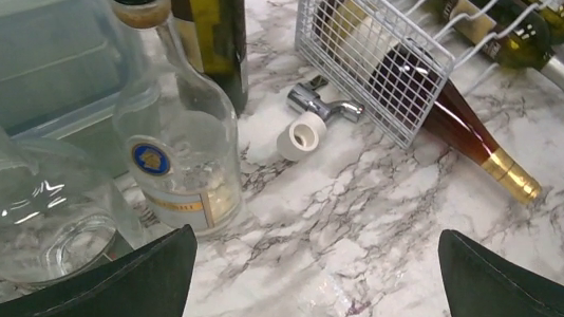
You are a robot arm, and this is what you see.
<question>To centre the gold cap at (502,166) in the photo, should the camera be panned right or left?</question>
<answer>Right</answer>
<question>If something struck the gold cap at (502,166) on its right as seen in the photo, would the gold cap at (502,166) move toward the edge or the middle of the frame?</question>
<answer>The middle</answer>
